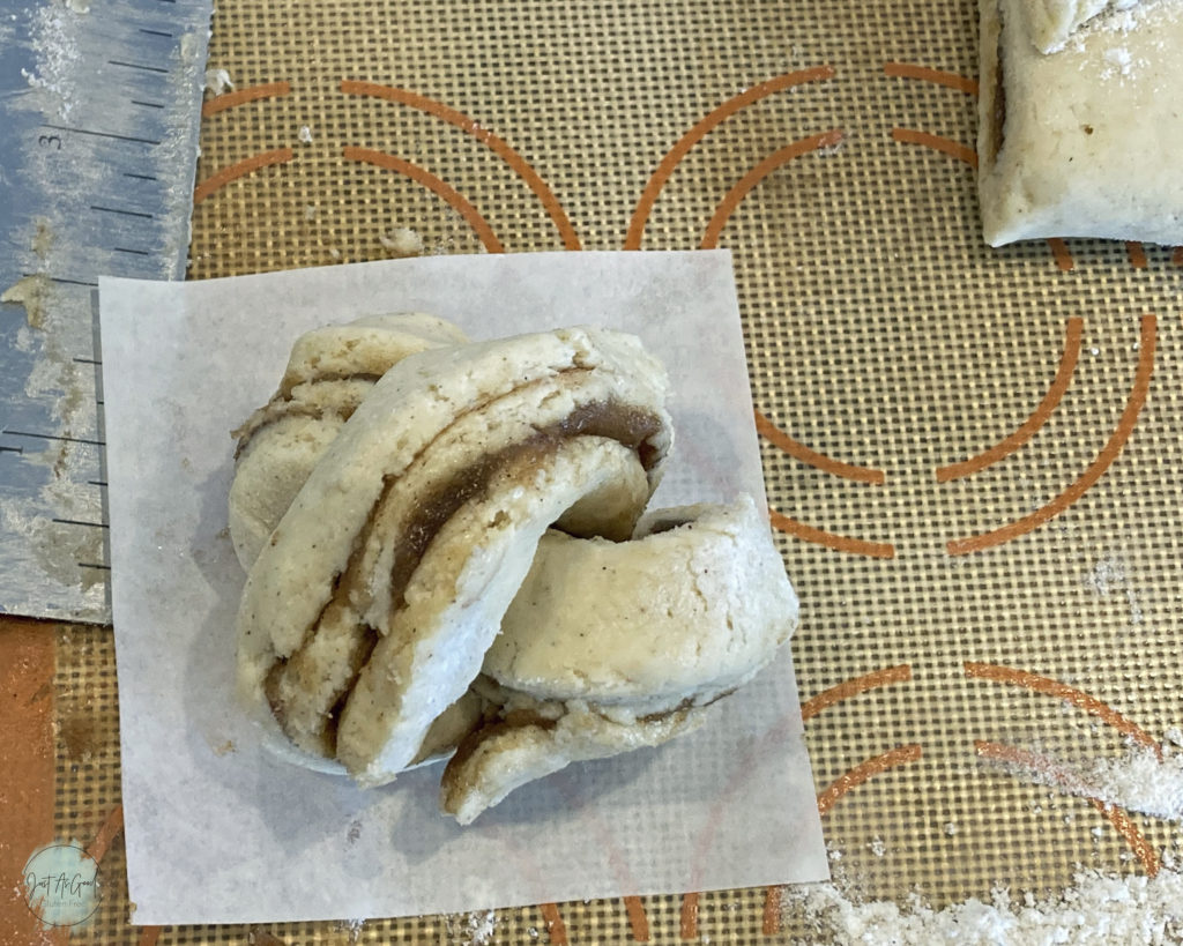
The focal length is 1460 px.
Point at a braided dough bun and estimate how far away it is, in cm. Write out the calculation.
Pixel: (438, 531)
Opposite edges: (275, 715), (615, 333)
Size in the image = sqrt((615 - 275)^2 + (715 - 333)^2) = 511 px
Real size: about 7.1 cm
Distance = focal length * real size / size in the image = 1460 * 7.1 / 511 = 20.3 cm
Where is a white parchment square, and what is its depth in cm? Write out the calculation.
Pixel: (395, 831)
Opposite edges: (99, 287), (661, 889)
Size in the image = sqrt((661 - 99)^2 + (889 - 287)^2) = 824 px
Real size: about 14.2 cm
Distance = focal length * real size / size in the image = 1460 * 14.2 / 824 = 25.2 cm
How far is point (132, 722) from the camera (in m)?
0.25
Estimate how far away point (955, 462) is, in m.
0.27
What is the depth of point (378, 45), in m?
0.28
